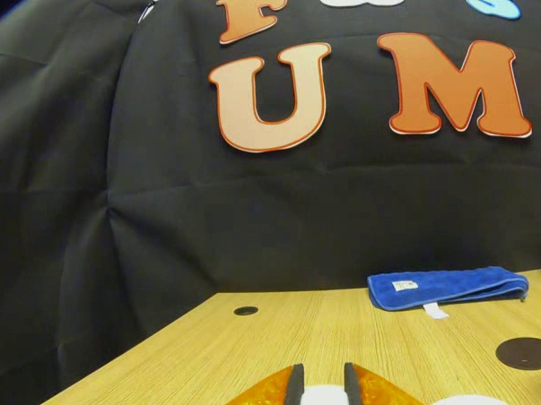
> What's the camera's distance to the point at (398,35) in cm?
50.5
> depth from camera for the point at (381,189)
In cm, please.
55.7
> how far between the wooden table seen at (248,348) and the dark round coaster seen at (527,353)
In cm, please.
39.3
